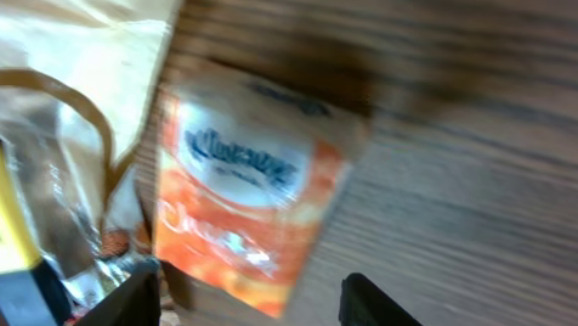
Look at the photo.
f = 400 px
Q1. How much is the distance from the spot at pixel (x=323, y=249) to the spot at pixel (x=310, y=285)? [centimeters] Just the number.
A1. 2.2

Q2. How much is the distance from the spot at pixel (x=146, y=310) to the spot at pixel (x=350, y=235)? [centimeters] Just the number.
A2. 7.7

Q3. How much is the distance from the spot at pixel (x=423, y=15) to the spot at pixel (x=327, y=49)? [centimeters] Just the number.
A3. 2.5

Q4. For this image, determine the depth of the spot at pixel (x=564, y=234). [centimeters] Just the number.
A4. 11.5

Q5. Out of the spot at pixel (x=327, y=49) and the spot at pixel (x=350, y=235), which one is the farther away?
A5. spot at pixel (x=350, y=235)

Q6. What's the range from the camera to the spot at pixel (x=310, y=285)? [centimeters] Just the number.
A6. 16.2

Q7. checking depth order, the spot at pixel (x=323, y=249) or the spot at pixel (x=146, y=310) nearer the camera?
A7. spot at pixel (x=146, y=310)

Q8. What depth would a depth sensor at the camera report for the spot at pixel (x=423, y=15)? [centimeters] Just the number.
A8. 9.4

